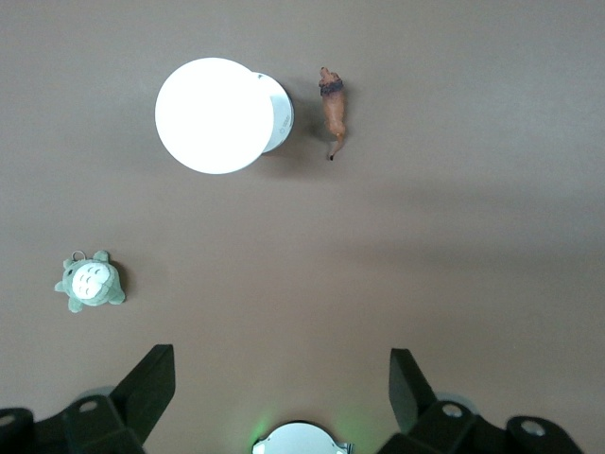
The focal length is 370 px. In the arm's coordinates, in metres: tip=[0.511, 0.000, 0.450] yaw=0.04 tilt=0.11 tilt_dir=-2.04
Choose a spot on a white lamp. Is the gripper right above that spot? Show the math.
White lamp: pixel (223, 113)
Going straight down, the gripper lands at: (314, 217)
Error right in the image ≈ -0.081 m
Error up in the image ≈ 0.139 m
Image right, in the arm's axes = (cos(yaw), sin(yaw)) = (cos(0.04), sin(0.04)) = (0.999, 0.040)
Image up, in the arm's axes = (-sin(yaw), cos(yaw)) = (-0.040, 0.999)
Move = error right × image right + error up × image up = -0.081 × (0.999, 0.040) + 0.139 × (-0.040, 0.999) = (-0.086, 0.136) m
Goal = tip + move = (0.511, 0.000) + (-0.086, 0.136) = (0.425, 0.136) m
Length of the move = √((-0.086)² + 0.136²) = 0.161 m
Lined up (within 0.02 m)? 0.161 ≥ 0.02, so no
